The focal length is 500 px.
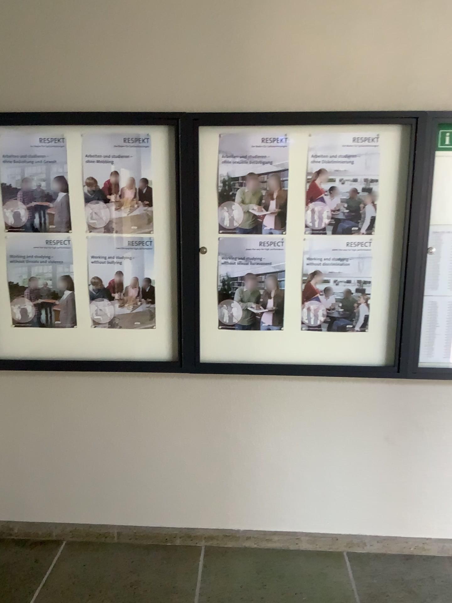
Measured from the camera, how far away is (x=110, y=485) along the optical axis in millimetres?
2434

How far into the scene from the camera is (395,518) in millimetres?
2400

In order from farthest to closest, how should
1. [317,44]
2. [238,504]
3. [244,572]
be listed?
1. [238,504]
2. [244,572]
3. [317,44]

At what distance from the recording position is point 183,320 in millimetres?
2264

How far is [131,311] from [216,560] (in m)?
1.21

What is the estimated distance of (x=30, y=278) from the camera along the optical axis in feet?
7.43

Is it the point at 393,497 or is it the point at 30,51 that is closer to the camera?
the point at 30,51

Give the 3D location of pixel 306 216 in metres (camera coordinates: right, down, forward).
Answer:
(0.35, -0.34, 2.16)

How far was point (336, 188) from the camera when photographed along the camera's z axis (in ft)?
7.01

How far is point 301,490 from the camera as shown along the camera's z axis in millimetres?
2395

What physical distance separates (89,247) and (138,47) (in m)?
0.86

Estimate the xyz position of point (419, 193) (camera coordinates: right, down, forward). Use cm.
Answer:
(79, -42, 205)

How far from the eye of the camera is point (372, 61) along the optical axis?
6.69 ft

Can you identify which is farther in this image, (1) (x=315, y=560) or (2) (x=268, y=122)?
(1) (x=315, y=560)

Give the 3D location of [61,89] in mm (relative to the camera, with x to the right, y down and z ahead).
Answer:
(-692, -867, 2113)

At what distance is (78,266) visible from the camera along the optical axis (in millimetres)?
2244

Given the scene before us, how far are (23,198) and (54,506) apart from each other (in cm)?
150

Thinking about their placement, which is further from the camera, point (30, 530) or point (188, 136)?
point (30, 530)

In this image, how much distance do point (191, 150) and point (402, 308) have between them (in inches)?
44.5

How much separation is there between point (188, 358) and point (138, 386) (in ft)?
0.91

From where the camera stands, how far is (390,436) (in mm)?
2322

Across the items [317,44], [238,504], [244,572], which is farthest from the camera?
[238,504]

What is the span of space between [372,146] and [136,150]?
1.00 meters
